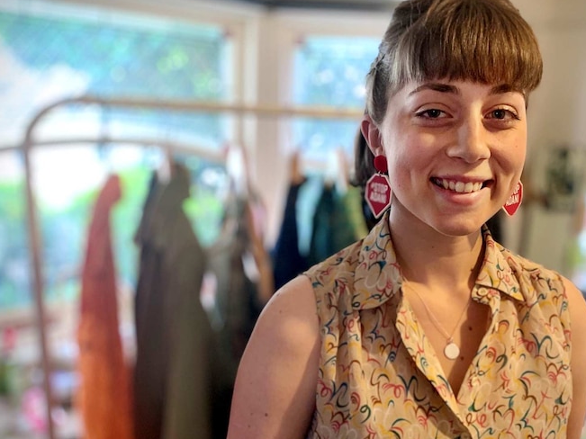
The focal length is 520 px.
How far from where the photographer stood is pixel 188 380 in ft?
3.01

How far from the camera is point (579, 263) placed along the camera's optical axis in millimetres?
1087

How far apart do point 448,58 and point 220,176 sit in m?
1.04

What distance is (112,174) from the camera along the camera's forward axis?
1.05 metres

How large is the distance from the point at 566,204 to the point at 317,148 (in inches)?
23.8

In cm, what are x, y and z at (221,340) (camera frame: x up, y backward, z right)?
(-22, -96, -13)

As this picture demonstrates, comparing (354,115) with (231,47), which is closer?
(354,115)

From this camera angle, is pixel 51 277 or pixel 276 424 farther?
pixel 51 277

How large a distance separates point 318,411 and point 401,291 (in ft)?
0.42

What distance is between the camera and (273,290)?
0.94 meters

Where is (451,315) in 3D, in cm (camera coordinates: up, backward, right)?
(-9, -46, 14)

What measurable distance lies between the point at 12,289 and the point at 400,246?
1.54 meters

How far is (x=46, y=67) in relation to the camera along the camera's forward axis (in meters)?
1.55

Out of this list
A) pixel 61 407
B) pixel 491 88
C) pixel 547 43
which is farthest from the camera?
pixel 61 407

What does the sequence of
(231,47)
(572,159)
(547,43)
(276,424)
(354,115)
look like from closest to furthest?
(276,424) → (547,43) → (354,115) → (572,159) → (231,47)

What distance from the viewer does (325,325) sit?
0.46 metres

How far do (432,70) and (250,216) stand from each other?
691 mm

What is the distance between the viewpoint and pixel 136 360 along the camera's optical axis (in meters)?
1.00

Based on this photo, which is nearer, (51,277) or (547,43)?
(547,43)

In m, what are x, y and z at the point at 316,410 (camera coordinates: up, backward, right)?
(-0.17, -0.45, 0.02)

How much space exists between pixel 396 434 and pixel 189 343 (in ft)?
1.88

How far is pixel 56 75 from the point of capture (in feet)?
5.12

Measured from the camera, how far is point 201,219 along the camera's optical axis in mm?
1617
